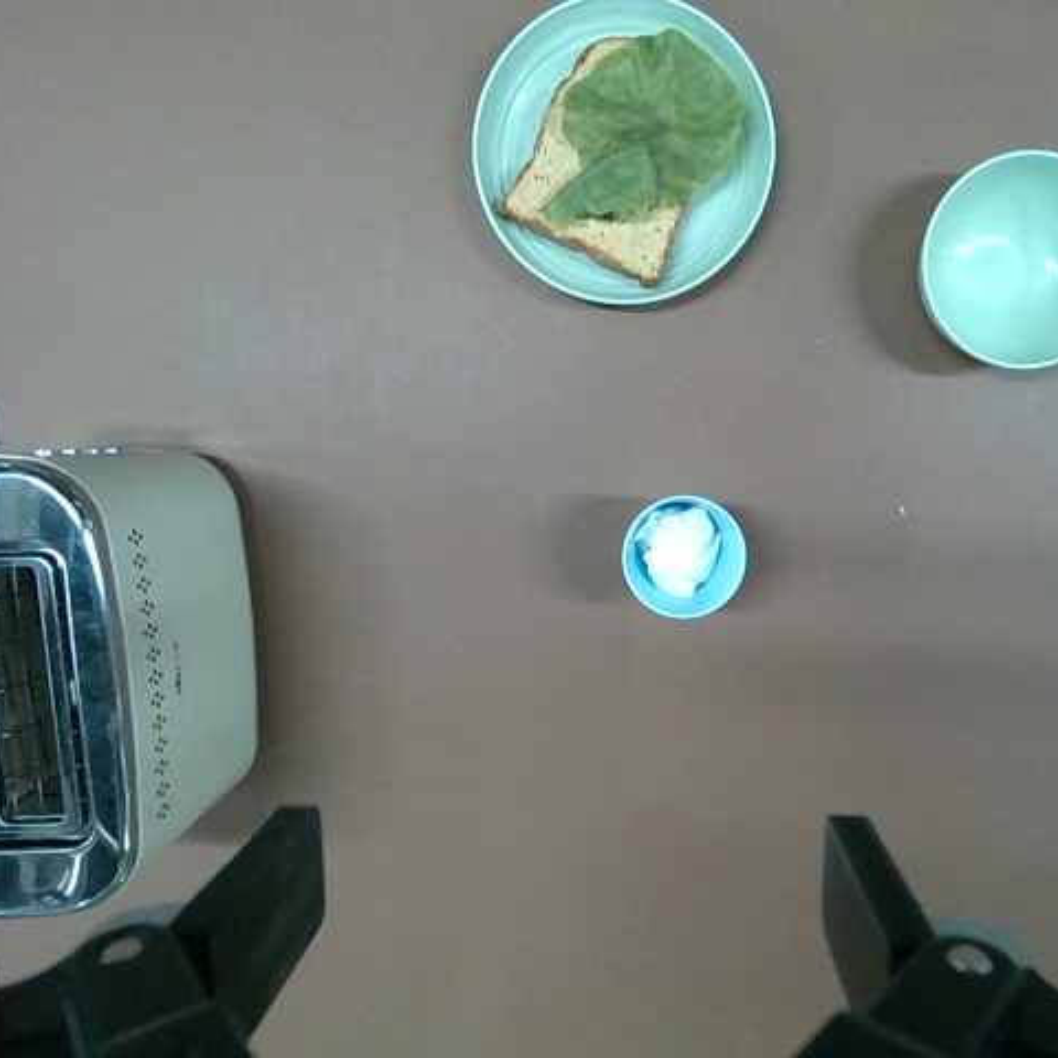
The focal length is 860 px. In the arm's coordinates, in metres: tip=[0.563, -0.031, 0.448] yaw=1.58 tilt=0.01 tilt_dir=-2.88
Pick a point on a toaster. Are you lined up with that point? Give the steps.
Toaster: pixel (84, 618)
Where the gripper would land: (616, 573)
Error right in the image ≈ -0.274 m
Error up in the image ≈ 0.003 m
Image right, in the arm's axes = (cos(yaw), sin(yaw)) = (cos(1.58), sin(1.58)) = (-0.009, 1.000)
Image up, in the arm's axes = (-sin(yaw), cos(yaw)) = (-1.000, -0.009)
Move = error right × image right + error up × image up = -0.274 × (-0.009, 1.000) + 0.003 × (-1.000, -0.009) = (-0.001, -0.274) m
New position = tip + move = (0.563, -0.031) + (-0.001, -0.274) = (0.562, -0.305) m
Distance to move = √((-0.001)² + (-0.274)²) = 0.274 m
Lined up (within 0.02 m)? 0.274 ≥ 0.02, so no
